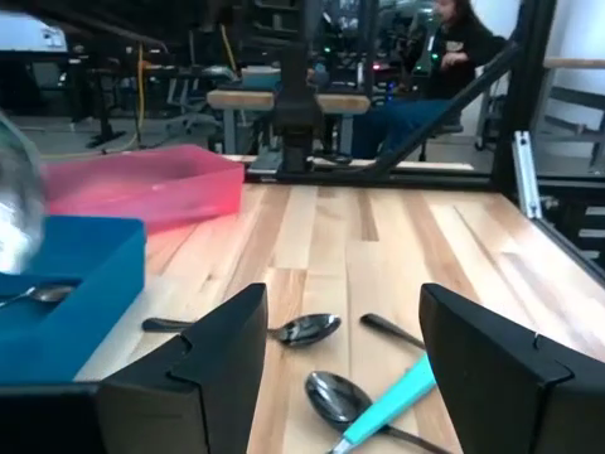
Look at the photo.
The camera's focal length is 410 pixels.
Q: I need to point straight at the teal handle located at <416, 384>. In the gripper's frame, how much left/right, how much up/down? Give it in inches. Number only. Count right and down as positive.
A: 2.6, 5.5
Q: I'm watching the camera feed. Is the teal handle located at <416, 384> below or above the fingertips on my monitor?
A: below
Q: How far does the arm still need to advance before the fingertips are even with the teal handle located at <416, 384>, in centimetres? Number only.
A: 13.1
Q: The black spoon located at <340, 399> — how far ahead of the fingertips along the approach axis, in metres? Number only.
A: 0.115
